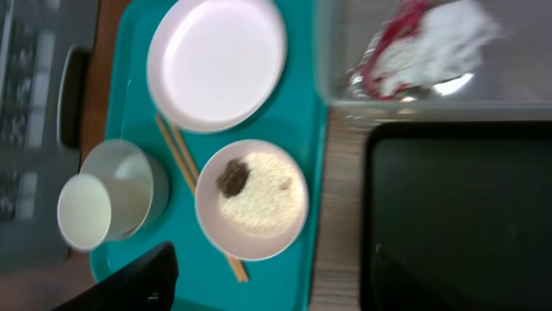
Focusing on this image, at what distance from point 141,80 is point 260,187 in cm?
23.9

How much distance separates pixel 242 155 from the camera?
12.12 inches

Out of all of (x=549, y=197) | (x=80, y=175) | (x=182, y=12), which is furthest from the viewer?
(x=182, y=12)

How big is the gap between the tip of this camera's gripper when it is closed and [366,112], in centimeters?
21.9

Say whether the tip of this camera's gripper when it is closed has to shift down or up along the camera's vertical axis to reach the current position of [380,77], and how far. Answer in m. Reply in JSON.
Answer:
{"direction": "up", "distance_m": 0.110}

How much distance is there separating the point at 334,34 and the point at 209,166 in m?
0.20

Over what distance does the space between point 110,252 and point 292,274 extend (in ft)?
0.86

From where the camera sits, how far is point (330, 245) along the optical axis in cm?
30.1

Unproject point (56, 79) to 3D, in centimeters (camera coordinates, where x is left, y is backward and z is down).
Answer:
(30.4, -38.8, -10.5)

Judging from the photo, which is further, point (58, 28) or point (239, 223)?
point (58, 28)

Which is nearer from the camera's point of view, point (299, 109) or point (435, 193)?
point (435, 193)

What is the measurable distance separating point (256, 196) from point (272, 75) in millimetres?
141

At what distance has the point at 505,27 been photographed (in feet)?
0.86

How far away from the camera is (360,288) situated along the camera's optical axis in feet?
0.94

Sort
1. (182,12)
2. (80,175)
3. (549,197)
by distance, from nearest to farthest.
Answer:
(549,197) < (80,175) < (182,12)

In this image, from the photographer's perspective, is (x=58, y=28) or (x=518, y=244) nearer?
(x=518, y=244)

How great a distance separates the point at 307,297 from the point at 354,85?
225mm

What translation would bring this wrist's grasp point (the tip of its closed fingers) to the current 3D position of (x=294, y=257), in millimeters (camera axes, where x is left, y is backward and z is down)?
(-23, -216, 80)

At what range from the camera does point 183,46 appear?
0.37 m

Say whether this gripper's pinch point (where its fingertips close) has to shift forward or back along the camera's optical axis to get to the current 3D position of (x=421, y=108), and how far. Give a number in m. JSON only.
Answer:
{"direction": "forward", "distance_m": 0.097}

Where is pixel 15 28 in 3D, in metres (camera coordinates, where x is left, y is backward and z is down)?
(0.320, -0.344, -0.156)

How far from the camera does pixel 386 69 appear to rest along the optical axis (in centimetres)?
27.1

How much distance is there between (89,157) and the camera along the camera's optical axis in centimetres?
35.1

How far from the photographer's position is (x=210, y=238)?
29.5 centimetres

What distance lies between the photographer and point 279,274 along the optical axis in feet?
1.03

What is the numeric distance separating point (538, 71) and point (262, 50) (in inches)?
10.73

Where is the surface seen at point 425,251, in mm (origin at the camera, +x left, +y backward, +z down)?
(-148, -271, 95)
